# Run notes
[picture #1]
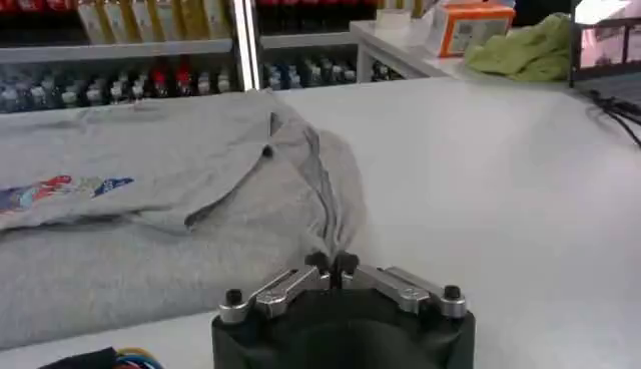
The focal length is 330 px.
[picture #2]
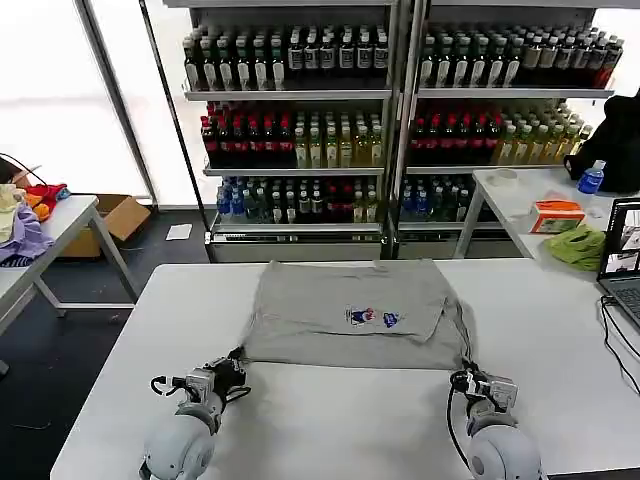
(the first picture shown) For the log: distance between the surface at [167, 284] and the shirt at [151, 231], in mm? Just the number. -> 56
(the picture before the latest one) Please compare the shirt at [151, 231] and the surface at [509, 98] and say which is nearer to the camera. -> shirt at [151, 231]
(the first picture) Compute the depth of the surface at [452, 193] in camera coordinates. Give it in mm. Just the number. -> 303
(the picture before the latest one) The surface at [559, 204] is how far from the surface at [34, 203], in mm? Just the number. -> 449
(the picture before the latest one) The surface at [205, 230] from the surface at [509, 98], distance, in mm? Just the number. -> 481
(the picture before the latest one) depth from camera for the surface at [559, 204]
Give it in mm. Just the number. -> 292
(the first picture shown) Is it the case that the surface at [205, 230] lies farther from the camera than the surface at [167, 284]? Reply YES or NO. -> YES
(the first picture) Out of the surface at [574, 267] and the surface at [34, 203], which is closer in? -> surface at [574, 267]
